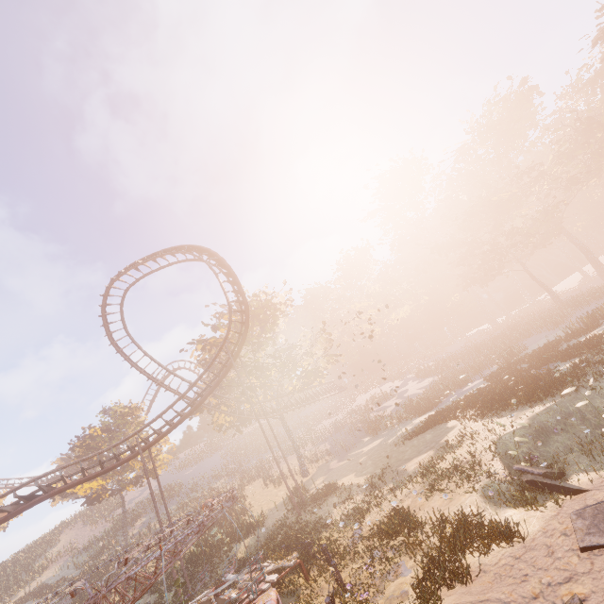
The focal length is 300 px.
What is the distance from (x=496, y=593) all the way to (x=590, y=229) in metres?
93.4

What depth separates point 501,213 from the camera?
48.6 metres

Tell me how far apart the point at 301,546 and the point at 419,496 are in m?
5.57

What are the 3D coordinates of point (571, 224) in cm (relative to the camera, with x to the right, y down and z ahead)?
(5749, -1661, 6444)

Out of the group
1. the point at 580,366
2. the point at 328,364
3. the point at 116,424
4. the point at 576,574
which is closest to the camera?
the point at 576,574

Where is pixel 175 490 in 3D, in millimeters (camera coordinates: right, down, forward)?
(-19663, 29165, 46781)

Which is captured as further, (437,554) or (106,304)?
(106,304)

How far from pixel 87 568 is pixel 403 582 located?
137 ft

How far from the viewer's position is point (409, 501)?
13.0 metres

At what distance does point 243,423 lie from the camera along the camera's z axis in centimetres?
3281

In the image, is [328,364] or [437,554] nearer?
[437,554]

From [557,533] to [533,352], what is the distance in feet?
79.3

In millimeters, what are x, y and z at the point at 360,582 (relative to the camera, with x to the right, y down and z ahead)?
(1755, 8491, 9133)

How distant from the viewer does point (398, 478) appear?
54.1 ft

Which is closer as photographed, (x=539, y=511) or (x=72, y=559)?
(x=539, y=511)

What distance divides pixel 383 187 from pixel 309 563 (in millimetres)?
67082

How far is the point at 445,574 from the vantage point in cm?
766

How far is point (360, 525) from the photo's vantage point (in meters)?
13.2

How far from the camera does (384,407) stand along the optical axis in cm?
4031

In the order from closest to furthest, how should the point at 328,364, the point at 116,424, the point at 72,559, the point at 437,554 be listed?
the point at 437,554 < the point at 328,364 < the point at 116,424 < the point at 72,559

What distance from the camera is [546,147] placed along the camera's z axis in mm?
65000

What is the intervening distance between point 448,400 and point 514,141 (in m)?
49.7

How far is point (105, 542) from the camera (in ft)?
123
